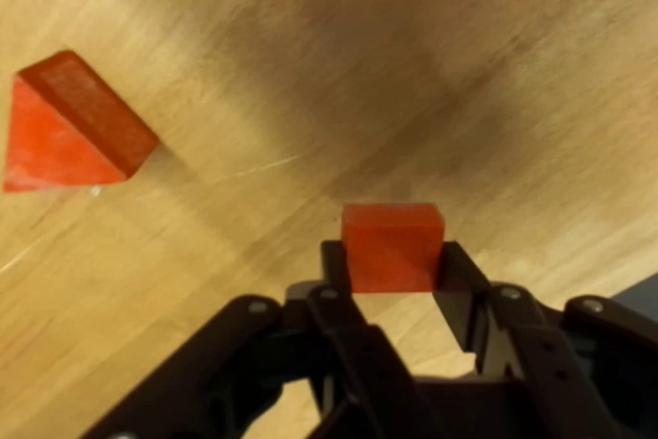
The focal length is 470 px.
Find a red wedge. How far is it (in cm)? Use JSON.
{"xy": [76, 132], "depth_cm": 15.4}
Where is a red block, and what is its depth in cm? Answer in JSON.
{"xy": [393, 257], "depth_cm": 16.3}
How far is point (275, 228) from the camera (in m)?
0.22
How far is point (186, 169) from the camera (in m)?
0.20
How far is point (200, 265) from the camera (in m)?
0.23
